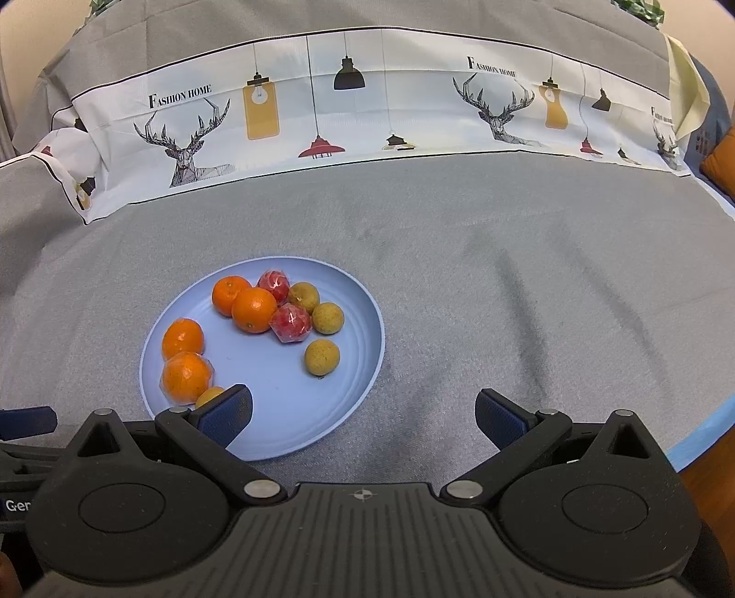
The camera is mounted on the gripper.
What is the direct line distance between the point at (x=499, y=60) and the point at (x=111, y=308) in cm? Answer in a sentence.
The point at (x=111, y=308) lies at a distance from the point at (x=499, y=60) of about 78.0 centimetres.

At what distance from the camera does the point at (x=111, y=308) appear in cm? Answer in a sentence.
The point at (x=111, y=308) lies at roughly 31.0 centimetres from the camera.

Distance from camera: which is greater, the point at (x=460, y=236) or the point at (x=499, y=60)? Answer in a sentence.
Given the point at (x=460, y=236) and the point at (x=499, y=60), the farther one from the lens is the point at (x=499, y=60).

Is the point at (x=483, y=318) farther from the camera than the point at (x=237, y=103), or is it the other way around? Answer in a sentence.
Of the pair the point at (x=483, y=318) and the point at (x=237, y=103), the one farther out is the point at (x=237, y=103).

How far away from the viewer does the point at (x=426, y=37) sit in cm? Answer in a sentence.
The distance from the camera to the point at (x=426, y=37) comes out to 49.3 centimetres.

